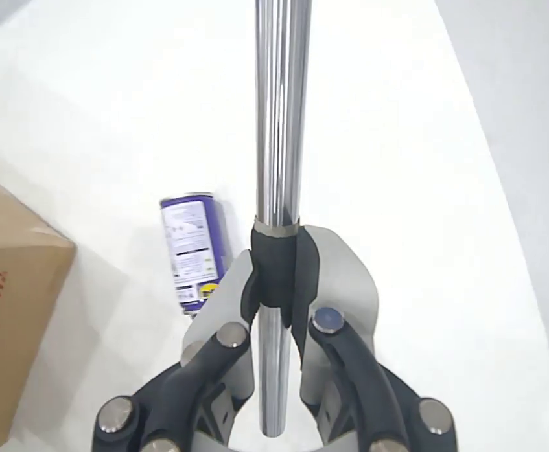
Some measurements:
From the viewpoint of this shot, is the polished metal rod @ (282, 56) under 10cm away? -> yep
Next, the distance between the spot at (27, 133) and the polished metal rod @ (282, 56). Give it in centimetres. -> Between the spot at (27, 133) and the polished metal rod @ (282, 56), the distance is 38.1cm.
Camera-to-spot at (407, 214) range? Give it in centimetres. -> The distance between the camera and the spot at (407, 214) comes out to 23.5cm.
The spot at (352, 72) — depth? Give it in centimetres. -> In camera coordinates, the spot at (352, 72) has a depth of 24.6cm.
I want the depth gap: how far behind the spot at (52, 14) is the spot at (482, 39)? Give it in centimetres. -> Behind the spot at (52, 14), at a greater camera distance, sits the spot at (482, 39), by 41.6cm.
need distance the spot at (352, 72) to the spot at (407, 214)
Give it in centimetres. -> The vector from the spot at (352, 72) to the spot at (407, 214) has a length of 12.1cm.
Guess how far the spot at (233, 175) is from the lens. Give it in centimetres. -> The camera depth at the spot at (233, 175) is 27.7cm.
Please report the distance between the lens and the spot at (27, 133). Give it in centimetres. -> Judging by eye, the spot at (27, 133) is 34.6cm from the camera.
